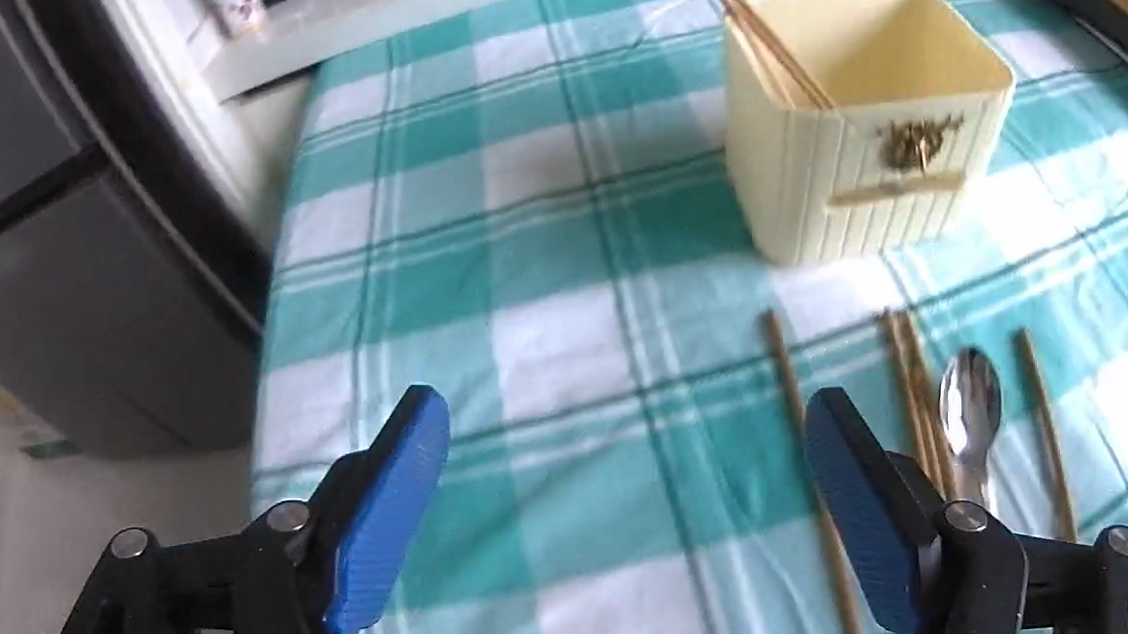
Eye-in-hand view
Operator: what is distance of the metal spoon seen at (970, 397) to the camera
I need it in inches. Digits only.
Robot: 11.2
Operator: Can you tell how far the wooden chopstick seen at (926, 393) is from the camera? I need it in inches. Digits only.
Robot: 11.9
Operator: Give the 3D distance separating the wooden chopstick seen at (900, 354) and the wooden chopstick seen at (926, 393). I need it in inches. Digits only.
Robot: 1.1
